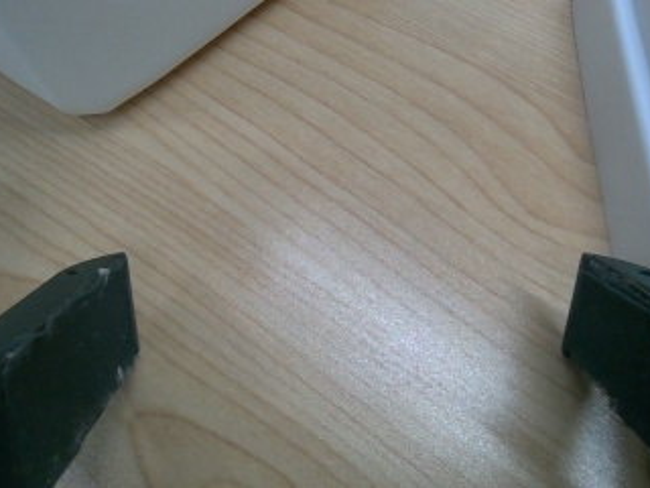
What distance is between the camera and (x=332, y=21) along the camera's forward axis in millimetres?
146

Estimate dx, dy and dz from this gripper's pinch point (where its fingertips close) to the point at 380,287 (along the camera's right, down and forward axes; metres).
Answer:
(0.008, 0.004, -0.008)

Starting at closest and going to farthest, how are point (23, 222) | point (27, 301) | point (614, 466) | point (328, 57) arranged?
point (27, 301)
point (614, 466)
point (23, 222)
point (328, 57)

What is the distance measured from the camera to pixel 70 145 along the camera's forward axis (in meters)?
0.121

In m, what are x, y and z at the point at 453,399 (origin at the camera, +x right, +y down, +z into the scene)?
(0.027, 0.033, 0.094)

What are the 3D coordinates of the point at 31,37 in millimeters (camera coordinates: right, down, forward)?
(-57, -40, 83)

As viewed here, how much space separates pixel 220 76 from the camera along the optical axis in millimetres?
134

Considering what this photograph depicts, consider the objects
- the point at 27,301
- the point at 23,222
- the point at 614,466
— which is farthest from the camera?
the point at 23,222

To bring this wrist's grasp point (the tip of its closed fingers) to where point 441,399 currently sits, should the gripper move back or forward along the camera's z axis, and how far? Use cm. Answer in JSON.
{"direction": "back", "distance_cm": 1.9}

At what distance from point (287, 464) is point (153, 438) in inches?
1.10

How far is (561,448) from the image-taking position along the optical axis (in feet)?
0.297

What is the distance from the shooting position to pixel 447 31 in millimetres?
145

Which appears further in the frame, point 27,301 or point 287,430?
point 287,430

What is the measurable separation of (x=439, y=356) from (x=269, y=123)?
0.255ft

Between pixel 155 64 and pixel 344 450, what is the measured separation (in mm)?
104

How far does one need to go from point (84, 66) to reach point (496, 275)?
10.5 centimetres

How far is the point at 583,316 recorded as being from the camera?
0.080m

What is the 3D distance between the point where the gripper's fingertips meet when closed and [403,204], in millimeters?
23

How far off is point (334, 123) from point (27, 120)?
3.52 inches

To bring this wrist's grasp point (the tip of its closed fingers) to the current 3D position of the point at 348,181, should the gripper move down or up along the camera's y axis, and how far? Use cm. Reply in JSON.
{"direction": "up", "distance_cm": 2.3}

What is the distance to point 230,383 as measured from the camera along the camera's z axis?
0.094m

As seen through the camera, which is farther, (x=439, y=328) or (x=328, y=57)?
(x=328, y=57)

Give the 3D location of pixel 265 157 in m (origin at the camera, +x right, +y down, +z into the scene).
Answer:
(-0.017, -0.024, 0.121)

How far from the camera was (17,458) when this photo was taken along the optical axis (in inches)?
2.10

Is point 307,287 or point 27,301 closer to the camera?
point 27,301

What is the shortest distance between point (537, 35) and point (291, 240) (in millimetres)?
108

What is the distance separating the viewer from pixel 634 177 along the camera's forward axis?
11.0 cm
